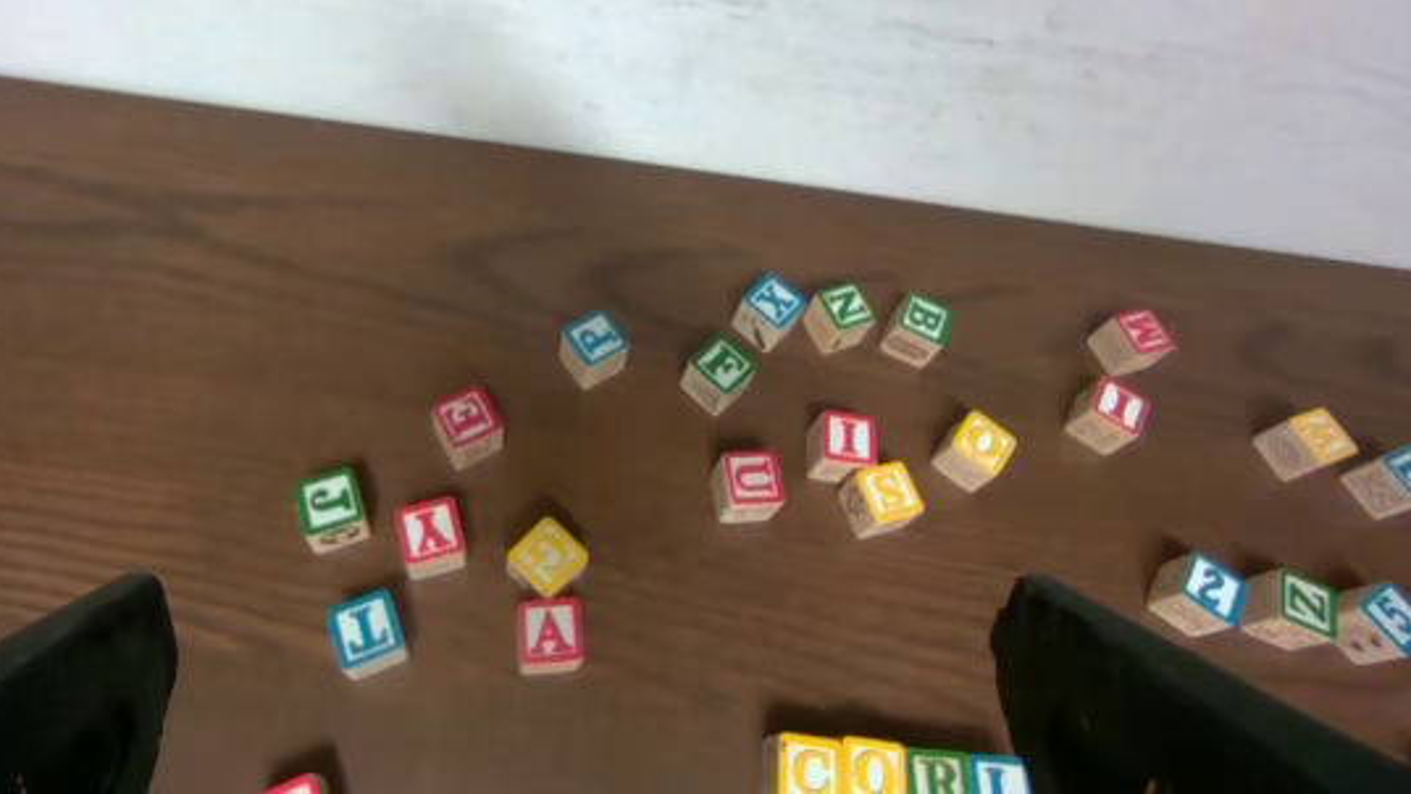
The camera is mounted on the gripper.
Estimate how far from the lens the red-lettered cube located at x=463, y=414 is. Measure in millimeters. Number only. 463
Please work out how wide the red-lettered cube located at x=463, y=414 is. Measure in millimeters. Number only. 35
